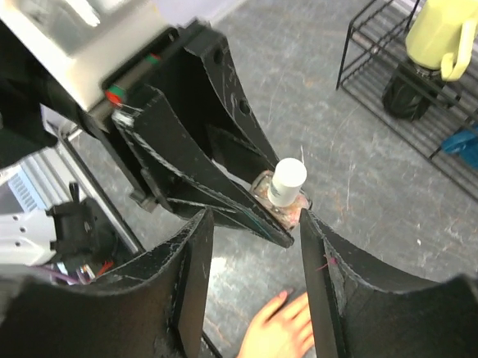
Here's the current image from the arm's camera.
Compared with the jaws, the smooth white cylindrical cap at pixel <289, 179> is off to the right.
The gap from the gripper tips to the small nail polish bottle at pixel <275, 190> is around 2.3 cm.
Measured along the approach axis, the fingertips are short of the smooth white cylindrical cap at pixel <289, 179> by 1.6 cm.
